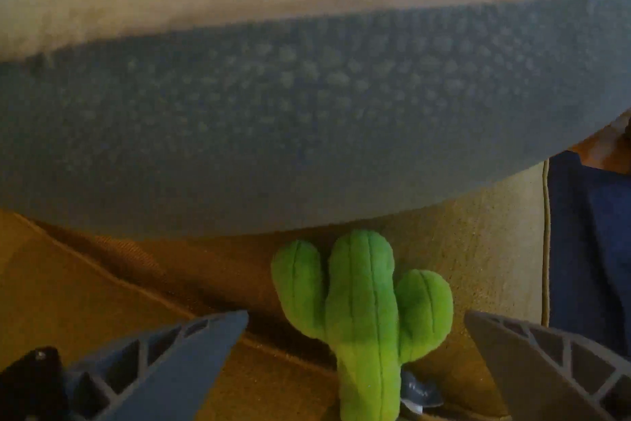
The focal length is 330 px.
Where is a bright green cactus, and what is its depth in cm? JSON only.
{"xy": [378, 326], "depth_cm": 16.4}
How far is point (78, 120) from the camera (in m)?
0.056
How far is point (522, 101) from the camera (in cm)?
7.6
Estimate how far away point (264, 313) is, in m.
0.208
